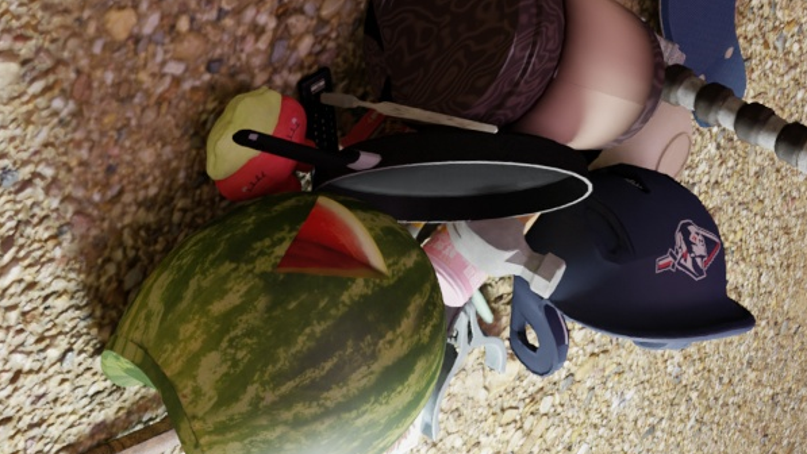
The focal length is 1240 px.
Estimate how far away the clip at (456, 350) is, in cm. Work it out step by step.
Opposite edges: (478, 291), (434, 440)
True span parallel to the image plane ≈ 17.0 cm
Apparent span = √((478 - 434)² + (440 - 291)²) = 155 px
Depth = focal length · true span / apparent span = 1240 · 17.0 / 155 = 136.0 cm
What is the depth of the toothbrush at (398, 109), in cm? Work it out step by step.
Opposite edges: (321, 96), (498, 131)
True span parallel to the image plane ≈ 13.6 cm
Apparent span = √((498 - 321)² + (131 - 96)²) = 180 px
Depth = focal length · true span / apparent span = 1240 · 13.6 / 180 = 93.7 cm
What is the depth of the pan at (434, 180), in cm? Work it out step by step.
Opposite edges: (244, 147), (570, 149)
True span parallel to the image plane ≈ 25.0 cm
Apparent span = √((570 - 244)² + (149 - 147)²) = 326 px
Depth = focal length · true span / apparent span = 1240 · 25.0 / 326 = 95.1 cm
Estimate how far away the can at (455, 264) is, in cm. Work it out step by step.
Opposite edges: (425, 240), (471, 298)
True span parallel to the image plane ≈ 7.1 cm
Apparent span = √((471 - 425)² + (298 - 240)²) = 74 px
Depth = focal length · true span / apparent span = 1240 · 7.1 / 74 = 119.0 cm
